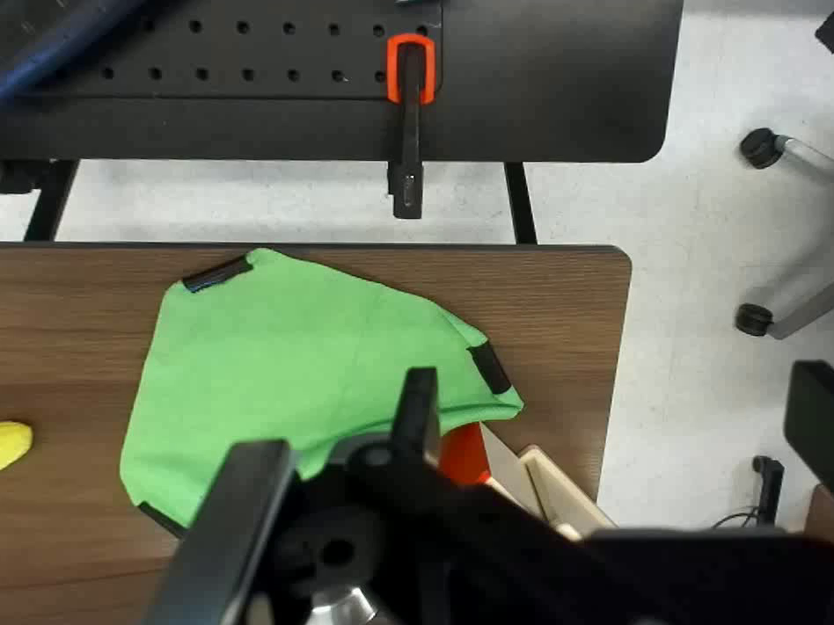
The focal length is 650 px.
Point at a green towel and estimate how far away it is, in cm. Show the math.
Pixel: (289, 345)
Endpoints: (131, 417), (448, 312)
Size in the image = √((448 − 131)² + (417 − 312)²) = 334 px
Actual size ≈ 26.0 cm
Distance = focal length × actual size / size in the image = 650 × 26.0 / 334 = 50.6 cm
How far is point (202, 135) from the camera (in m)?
0.41
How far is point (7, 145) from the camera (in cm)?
39.9
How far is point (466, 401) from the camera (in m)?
0.54
